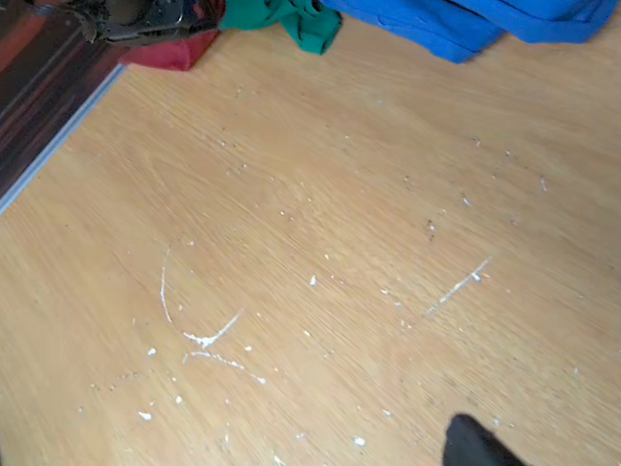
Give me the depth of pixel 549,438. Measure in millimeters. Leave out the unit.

325

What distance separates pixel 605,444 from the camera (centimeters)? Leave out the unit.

31.9

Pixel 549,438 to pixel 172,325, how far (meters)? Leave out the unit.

0.261

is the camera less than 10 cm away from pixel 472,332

no

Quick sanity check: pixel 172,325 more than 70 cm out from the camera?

no

